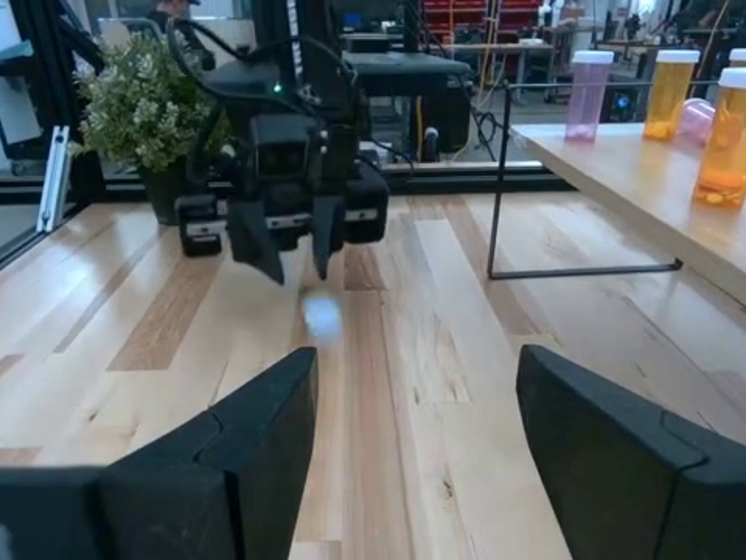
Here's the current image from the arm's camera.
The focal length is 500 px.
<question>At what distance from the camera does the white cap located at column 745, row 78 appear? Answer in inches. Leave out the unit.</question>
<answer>8.8</answer>
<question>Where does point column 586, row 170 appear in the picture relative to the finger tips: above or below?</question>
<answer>above</answer>
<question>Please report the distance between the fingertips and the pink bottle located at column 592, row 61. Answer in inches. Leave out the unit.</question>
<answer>13.2</answer>
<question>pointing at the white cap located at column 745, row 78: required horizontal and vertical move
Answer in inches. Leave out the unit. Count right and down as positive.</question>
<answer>+6.2, -2.5</answer>
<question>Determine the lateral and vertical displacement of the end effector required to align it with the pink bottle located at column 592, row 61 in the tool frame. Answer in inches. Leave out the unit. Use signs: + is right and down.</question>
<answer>+5.7, -3.0</answer>
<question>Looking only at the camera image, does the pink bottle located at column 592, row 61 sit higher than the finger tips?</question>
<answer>yes</answer>
